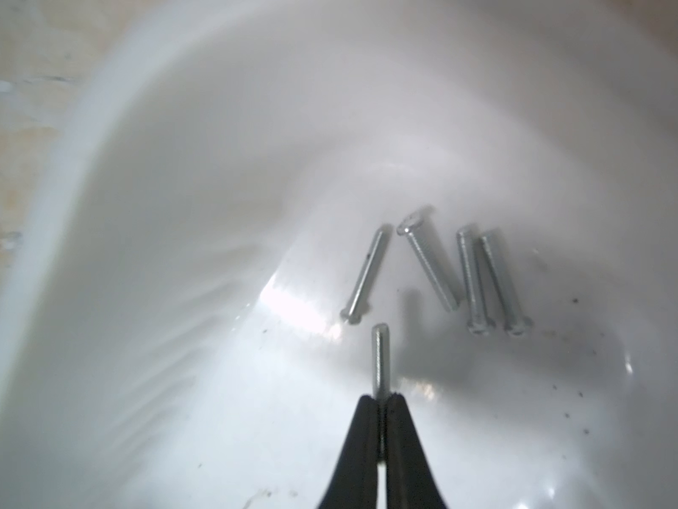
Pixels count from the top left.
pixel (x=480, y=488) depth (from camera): 0.110 m
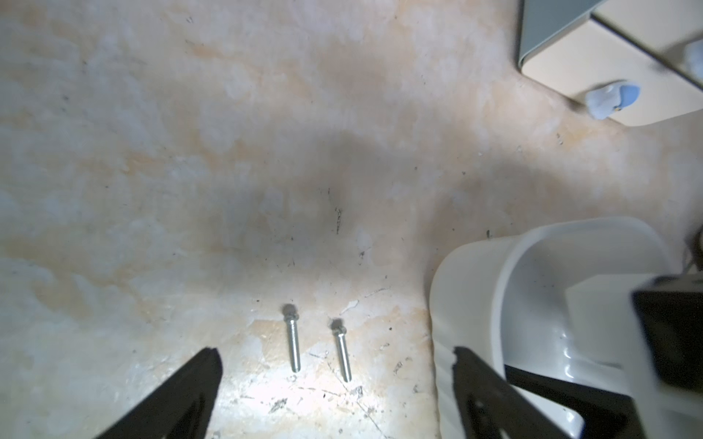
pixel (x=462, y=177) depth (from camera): 0.198 m
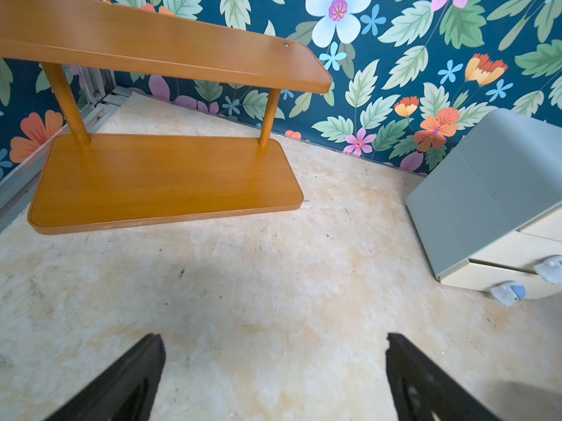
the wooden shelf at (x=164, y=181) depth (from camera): 0.286 m
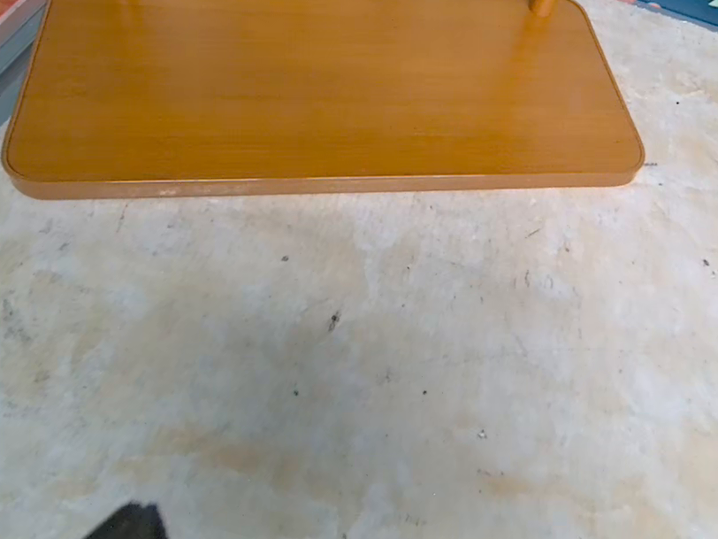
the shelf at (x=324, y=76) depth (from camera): 0.300 m
